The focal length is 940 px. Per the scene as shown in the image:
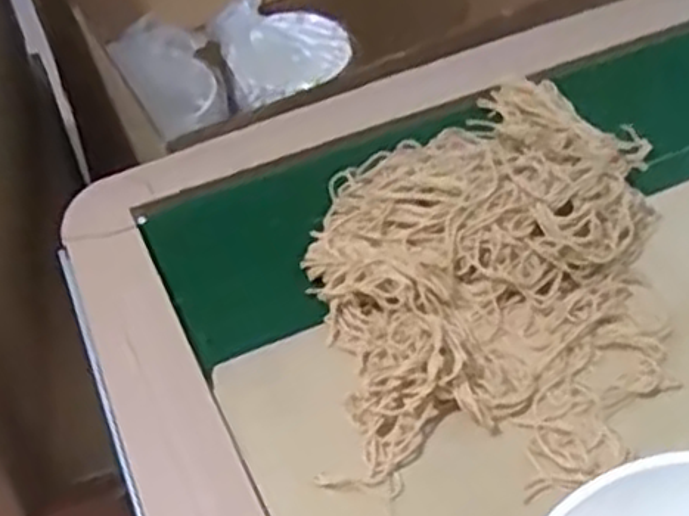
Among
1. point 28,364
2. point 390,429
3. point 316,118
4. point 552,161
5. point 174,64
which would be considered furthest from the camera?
point 174,64

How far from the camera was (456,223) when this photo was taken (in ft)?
1.796

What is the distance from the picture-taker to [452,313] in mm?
545

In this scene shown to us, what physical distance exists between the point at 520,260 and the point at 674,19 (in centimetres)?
31.8

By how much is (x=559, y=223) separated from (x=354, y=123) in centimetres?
18.3

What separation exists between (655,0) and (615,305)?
32.7cm

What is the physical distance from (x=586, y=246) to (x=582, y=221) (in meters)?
0.015

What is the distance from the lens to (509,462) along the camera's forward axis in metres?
0.488

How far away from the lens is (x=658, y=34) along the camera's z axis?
2.376 ft

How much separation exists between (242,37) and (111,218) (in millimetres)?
679

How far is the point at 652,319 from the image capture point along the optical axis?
0.542 m

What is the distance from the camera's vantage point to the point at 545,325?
0.539m

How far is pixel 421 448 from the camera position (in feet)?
1.621

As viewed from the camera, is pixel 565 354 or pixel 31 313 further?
pixel 31 313

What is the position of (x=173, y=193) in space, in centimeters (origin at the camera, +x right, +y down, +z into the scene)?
(-11.5, -4.3, 63.0)

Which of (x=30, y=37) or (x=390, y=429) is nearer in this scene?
(x=390, y=429)

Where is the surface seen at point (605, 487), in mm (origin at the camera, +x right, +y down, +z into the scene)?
(92, 81, 334)

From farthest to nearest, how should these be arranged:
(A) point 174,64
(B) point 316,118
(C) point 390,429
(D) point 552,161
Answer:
(A) point 174,64, (B) point 316,118, (D) point 552,161, (C) point 390,429

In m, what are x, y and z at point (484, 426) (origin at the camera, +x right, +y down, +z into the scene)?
(0.074, 0.089, 0.499)

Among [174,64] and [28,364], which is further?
[174,64]

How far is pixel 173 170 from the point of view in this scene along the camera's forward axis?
2.092ft

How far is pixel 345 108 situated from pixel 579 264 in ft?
0.718

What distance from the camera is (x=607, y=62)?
28.31 inches
